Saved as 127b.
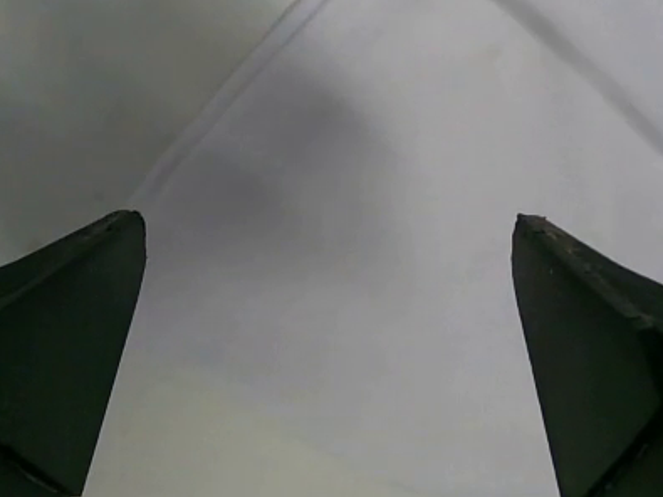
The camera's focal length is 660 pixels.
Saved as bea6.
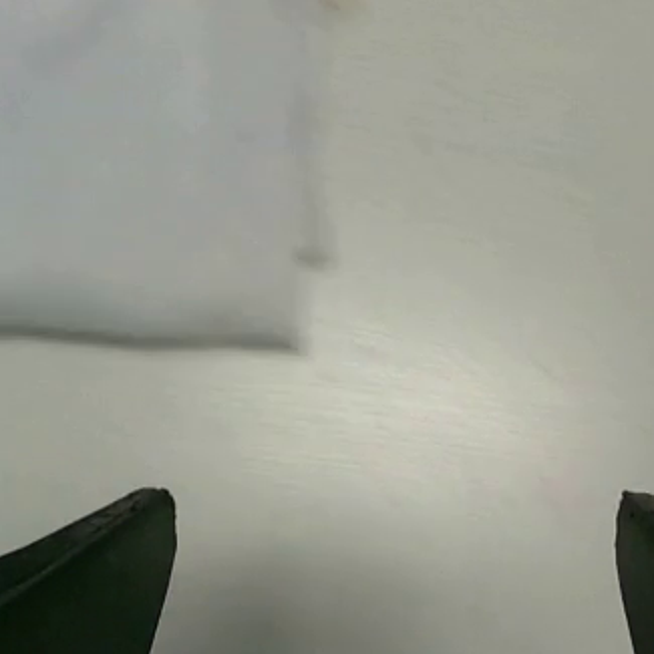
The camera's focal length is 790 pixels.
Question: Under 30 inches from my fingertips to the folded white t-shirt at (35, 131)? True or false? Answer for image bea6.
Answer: true

